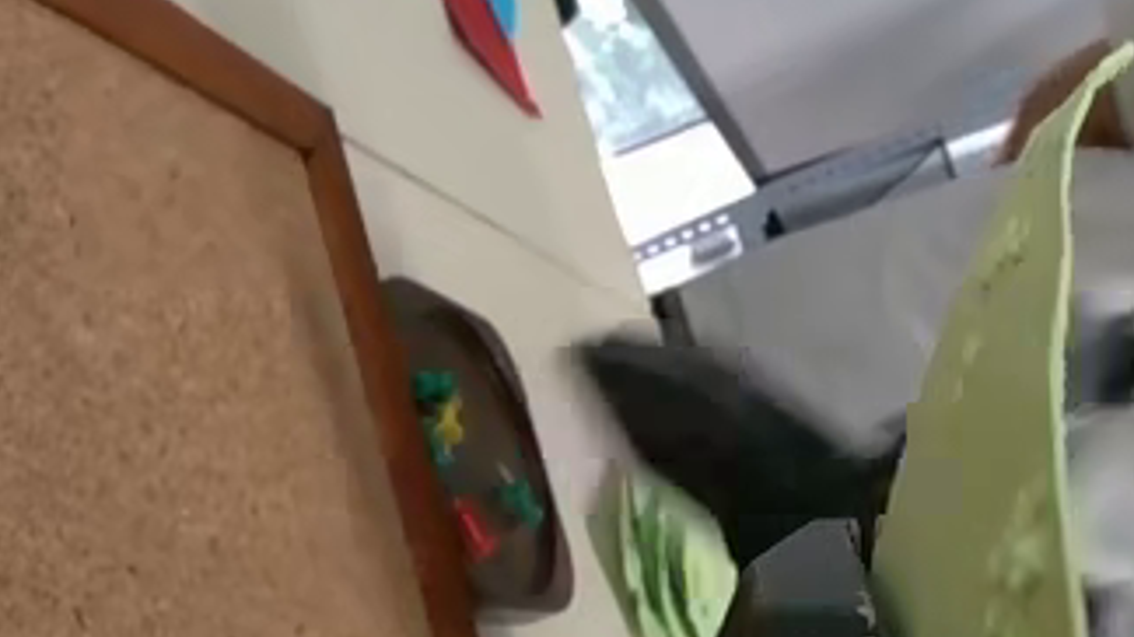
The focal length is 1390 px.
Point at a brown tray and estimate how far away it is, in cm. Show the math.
Pixel: (523, 579)
Endpoints: (439, 296), (534, 615)
Span in pixels = √((534 - 439)² + (615 - 296)²) = 333 px
Physical span ≈ 9.0 cm
Depth = focal length · physical span / span in pixels = 1390 · 9.0 / 333 = 37.6 cm
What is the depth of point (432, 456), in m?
0.326
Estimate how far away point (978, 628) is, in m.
0.069
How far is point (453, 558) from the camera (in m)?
0.317
